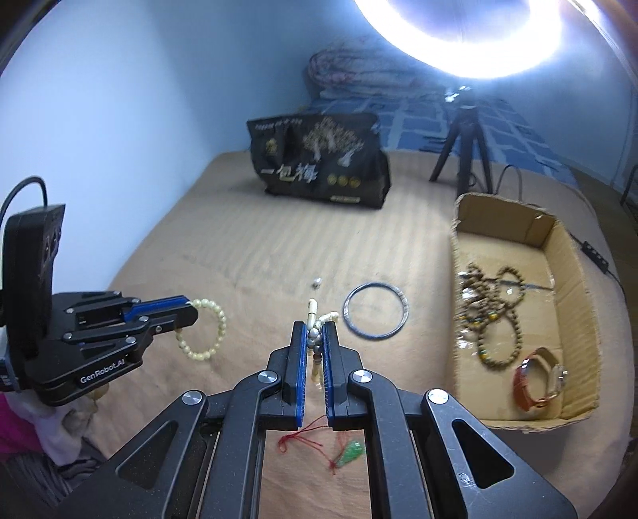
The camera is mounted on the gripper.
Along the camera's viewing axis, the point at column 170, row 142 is 47.1 centimetres out.
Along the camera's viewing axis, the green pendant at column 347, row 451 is 17.0 centimetres out.
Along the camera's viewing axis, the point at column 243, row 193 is 47.6 centimetres out.
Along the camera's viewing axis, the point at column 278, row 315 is 27.9 centimetres out.
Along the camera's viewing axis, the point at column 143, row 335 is 12.5 centimetres out.
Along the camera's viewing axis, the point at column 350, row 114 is 28.2 centimetres out.
